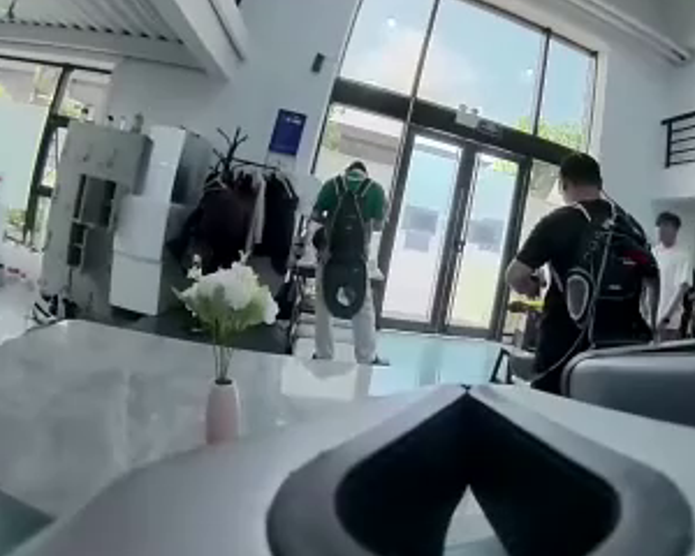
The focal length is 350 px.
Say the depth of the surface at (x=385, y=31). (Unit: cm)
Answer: About 353.7 centimeters.
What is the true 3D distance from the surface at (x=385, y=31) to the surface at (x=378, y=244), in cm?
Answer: Around 254.7 centimeters.
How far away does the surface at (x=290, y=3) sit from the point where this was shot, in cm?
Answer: The surface at (x=290, y=3) sits about 329.9 centimeters away.
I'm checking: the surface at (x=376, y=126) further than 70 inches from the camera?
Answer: yep
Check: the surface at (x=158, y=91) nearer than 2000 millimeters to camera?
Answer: nope
